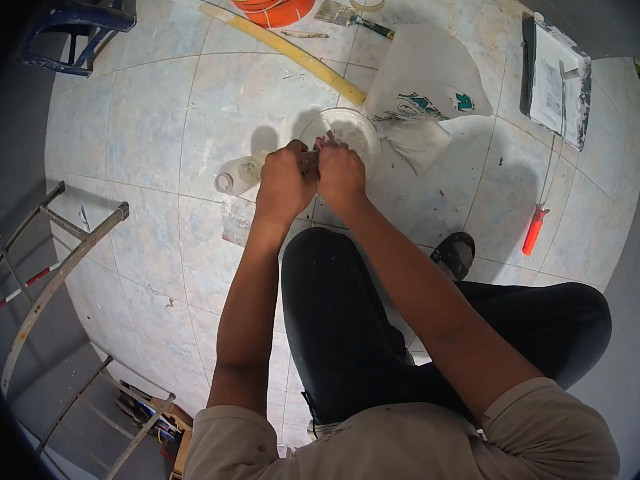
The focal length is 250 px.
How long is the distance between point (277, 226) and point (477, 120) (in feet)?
1.725

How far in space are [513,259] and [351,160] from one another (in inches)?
24.16

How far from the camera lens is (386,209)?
0.575 m

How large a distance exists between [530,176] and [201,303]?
1.102 metres

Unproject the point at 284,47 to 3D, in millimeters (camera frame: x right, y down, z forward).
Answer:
(-92, -426, 421)

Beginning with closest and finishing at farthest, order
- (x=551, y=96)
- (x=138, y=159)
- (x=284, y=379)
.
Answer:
(x=551, y=96)
(x=138, y=159)
(x=284, y=379)

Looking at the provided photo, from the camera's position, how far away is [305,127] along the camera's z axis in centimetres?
51.1

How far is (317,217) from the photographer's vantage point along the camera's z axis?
59.4 cm

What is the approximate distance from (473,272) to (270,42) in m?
0.814

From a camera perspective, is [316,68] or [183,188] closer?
[316,68]

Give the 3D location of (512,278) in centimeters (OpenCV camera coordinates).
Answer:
(61.3, 13.0, 60.4)

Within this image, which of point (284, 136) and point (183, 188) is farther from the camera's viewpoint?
point (183, 188)

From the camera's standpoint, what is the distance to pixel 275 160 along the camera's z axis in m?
0.330

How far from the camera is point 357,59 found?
438 millimetres

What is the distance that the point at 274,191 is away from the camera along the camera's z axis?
32.6cm

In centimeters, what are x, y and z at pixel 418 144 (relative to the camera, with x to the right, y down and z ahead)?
(21.0, -20.6, 47.1)

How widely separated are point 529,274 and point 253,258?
0.837 meters

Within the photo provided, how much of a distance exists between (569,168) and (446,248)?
0.542 meters

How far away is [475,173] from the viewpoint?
506 mm

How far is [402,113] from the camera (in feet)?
1.371

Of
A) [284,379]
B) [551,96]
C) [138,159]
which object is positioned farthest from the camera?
[284,379]

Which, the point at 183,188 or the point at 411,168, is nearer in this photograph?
the point at 411,168

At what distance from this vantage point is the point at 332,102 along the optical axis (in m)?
0.486
